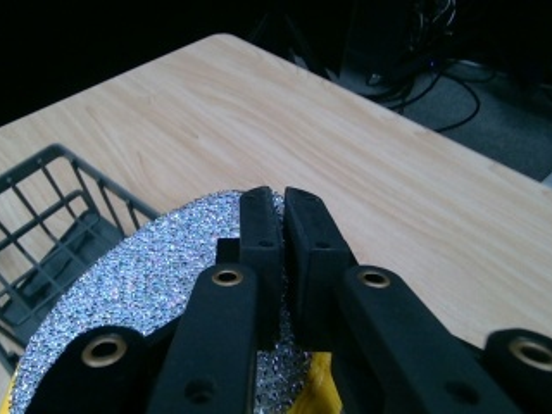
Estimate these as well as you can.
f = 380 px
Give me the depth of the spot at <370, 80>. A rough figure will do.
~154cm
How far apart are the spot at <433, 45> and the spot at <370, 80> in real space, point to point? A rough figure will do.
~28cm
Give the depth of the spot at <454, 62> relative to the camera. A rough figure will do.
~170cm
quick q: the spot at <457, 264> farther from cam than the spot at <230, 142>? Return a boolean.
false
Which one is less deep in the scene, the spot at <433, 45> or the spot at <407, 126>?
the spot at <407, 126>
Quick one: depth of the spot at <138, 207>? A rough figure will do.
~21cm
